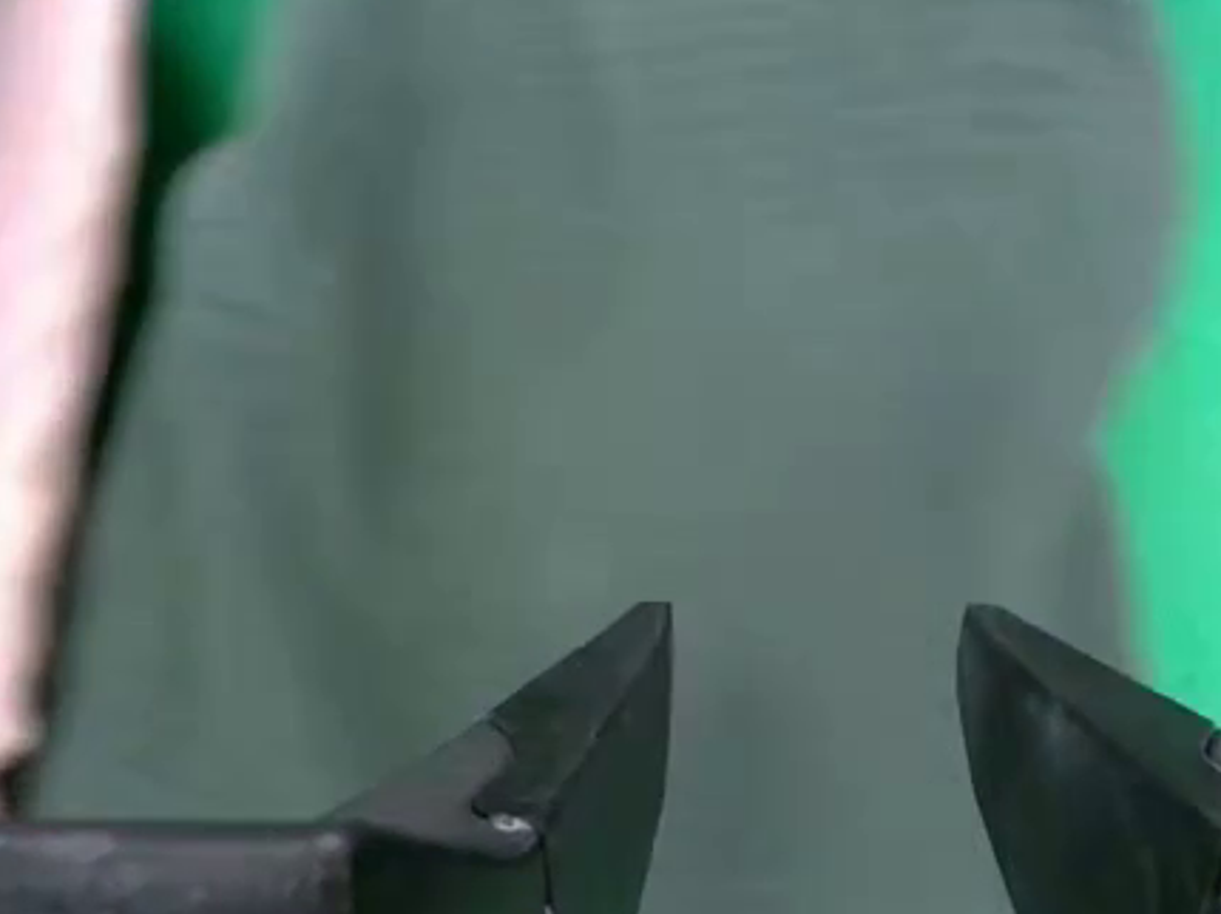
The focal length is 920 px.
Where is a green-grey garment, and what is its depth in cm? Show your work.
Pixel: (663, 251)
Edges: (145, 344), (1101, 514)
Span in the image = sqrt((1101 - 145)**2 + (514 - 344)**2) = 971 px
Real span ~ 21.9 cm
Depth = focal length * real span / span in the image = 920 * 21.9 / 971 = 20.7 cm
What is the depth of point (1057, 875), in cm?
7.7
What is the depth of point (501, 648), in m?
0.189
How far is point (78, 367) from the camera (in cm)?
17.0
